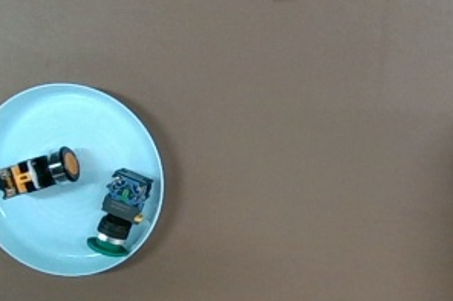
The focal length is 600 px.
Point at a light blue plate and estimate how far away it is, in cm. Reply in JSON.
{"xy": [42, 228], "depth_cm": 57.9}
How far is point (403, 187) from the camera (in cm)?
57.1
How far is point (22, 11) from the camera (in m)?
0.558
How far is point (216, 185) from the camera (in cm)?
57.5
